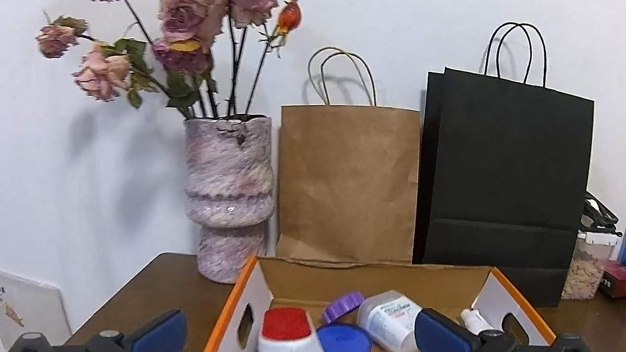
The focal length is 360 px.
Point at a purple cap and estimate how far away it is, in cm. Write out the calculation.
Position in the image: (347, 302)
Edge pixels: (321, 318), (362, 294)
Size in pixels = √((362 − 321)² + (318 − 294)²) = 48 px
Actual size ≈ 5.5 cm
Depth = focal length × actual size ÷ size in pixels = 360 × 5.5 ÷ 48 = 41.2 cm
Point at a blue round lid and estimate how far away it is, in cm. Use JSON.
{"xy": [347, 344], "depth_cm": 37.3}
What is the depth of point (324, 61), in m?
0.488
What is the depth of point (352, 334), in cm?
38.7
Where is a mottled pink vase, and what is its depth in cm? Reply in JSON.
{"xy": [230, 188], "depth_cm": 45.6}
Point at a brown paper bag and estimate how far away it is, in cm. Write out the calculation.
Position in the image: (347, 159)
Edge pixels: (278, 151), (418, 158)
Size in pixels = √((418 − 278)² + (158 − 151)²) = 140 px
Actual size ≈ 20.4 cm
Depth = focal length × actual size ÷ size in pixels = 360 × 20.4 ÷ 140 = 52.5 cm
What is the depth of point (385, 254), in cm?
49.9
